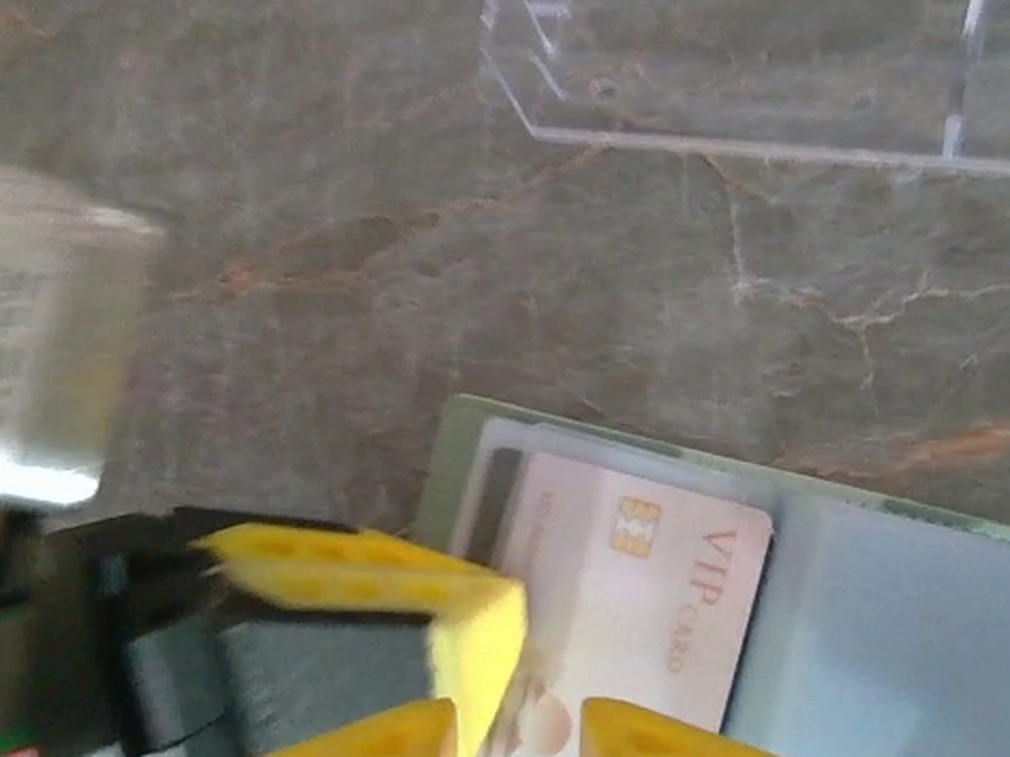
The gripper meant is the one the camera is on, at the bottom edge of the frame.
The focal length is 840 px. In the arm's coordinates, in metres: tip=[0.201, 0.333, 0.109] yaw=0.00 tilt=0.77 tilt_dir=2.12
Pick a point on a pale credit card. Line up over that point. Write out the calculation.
Pale credit card: pixel (636, 569)
Where the gripper would land: (713, 669)
Offset right in the picture ≈ -0.016 m
Offset up in the picture ≈ 0.020 m
Picture right, in the arm's axes = (cos(yaw), sin(yaw)) = (cos(0.00), sin(0.00)) = (1.000, 0.000)
Picture up, in the arm's axes = (-sin(yaw), cos(yaw)) = (0.000, 1.000)
Move = offset right × picture right + offset up × picture up = -0.016 × (1.000, 0.000) + 0.020 × (0.000, 1.000) = (-0.016, 0.020) m
New position = tip + move = (0.201, 0.333) + (-0.016, 0.020) = (0.185, 0.353) m
Distance to move = √((-0.016)² + 0.020²) = 0.026 m
Lined up already (within 0.02 m)? 0.026 ≥ 0.02, so no
